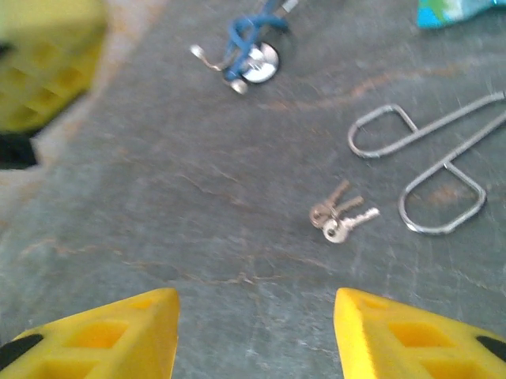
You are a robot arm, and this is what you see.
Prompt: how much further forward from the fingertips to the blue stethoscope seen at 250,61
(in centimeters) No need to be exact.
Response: 28cm

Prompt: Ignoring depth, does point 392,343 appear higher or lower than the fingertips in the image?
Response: lower

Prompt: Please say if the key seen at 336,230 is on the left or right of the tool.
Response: right

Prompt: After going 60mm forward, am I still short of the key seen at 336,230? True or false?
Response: true

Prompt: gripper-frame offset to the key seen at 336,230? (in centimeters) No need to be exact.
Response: right: 6cm / down: 5cm / forward: 11cm

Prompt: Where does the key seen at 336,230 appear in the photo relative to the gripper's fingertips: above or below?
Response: above

